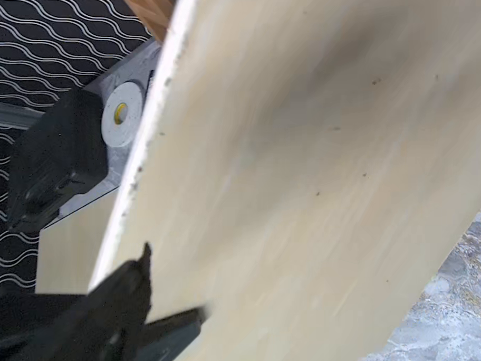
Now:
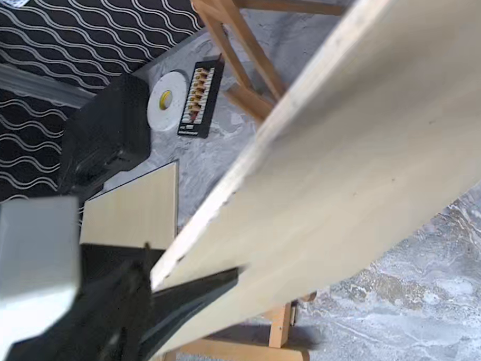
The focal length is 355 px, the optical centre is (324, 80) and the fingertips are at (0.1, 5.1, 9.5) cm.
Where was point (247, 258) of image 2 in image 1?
[205, 294]
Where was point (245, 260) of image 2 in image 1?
[203, 297]
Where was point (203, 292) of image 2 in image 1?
[154, 338]
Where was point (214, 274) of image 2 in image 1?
[167, 317]
